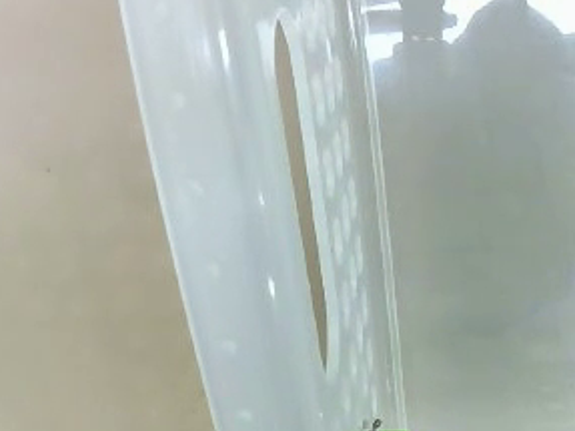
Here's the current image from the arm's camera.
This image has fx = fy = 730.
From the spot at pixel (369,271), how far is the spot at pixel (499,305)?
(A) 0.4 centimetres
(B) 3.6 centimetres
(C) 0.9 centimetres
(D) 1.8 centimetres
B
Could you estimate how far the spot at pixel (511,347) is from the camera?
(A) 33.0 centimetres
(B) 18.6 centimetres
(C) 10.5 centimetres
B
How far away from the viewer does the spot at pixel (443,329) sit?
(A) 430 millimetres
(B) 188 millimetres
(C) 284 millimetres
B
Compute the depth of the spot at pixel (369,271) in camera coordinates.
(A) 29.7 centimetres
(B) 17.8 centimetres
B
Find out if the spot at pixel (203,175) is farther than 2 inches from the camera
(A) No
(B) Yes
B
